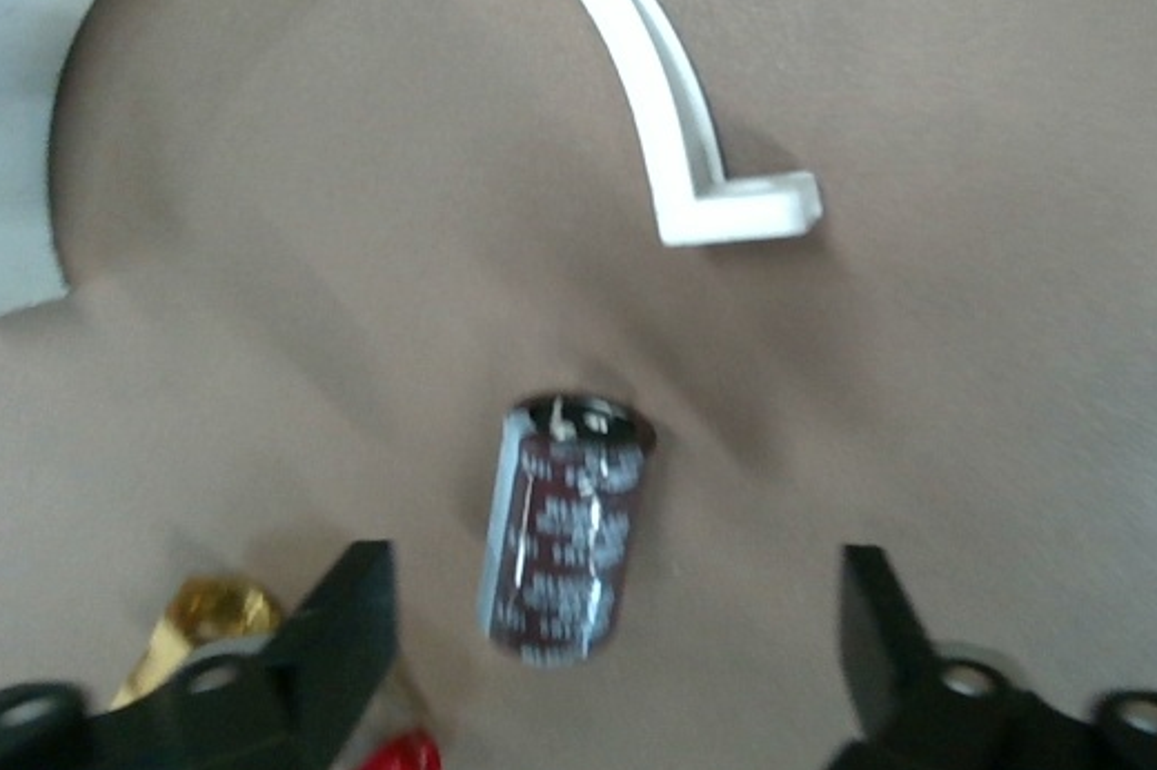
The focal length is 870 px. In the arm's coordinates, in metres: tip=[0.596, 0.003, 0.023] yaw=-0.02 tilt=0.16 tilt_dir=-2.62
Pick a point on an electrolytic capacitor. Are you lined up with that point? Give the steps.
Electrolytic capacitor: at (577, 452)
Where the gripper would land: (622, 583)
Offset right in the image ≈ -0.008 m
Offset up in the image ≈ 0.028 m
Image right, in the arm's axes = (cos(yaw), sin(yaw)) = (cos(-0.02), sin(-0.02)) = (1.000, -0.020)
Image up, in the arm's axes = (-sin(yaw), cos(yaw)) = (0.020, 1.000)
Move = offset right · image right + offset up · image up = -0.008 · (1.000, -0.020) + 0.028 · (0.020, 1.000) = (-0.007, 0.028) m
Goal = tip + move = (0.596, 0.003) + (-0.007, 0.028) = (0.589, 0.031) m
Length of the move = √((-0.007)² + 0.028²) = 0.029 m
Lined up (within 0.02 m)? 0.029 ≥ 0.02, so no
